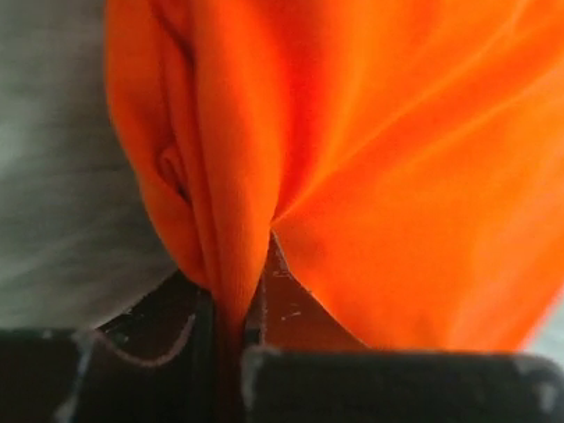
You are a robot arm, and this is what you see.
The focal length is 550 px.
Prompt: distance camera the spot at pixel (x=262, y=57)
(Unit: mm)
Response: 119 mm

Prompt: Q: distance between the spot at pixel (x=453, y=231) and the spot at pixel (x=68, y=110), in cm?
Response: 14.4 cm

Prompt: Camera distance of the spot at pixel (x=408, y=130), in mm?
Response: 168 mm

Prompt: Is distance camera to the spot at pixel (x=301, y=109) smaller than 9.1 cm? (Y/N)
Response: N

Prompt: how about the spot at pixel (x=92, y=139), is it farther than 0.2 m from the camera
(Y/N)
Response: N

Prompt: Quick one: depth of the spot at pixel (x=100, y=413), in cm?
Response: 3.9 cm

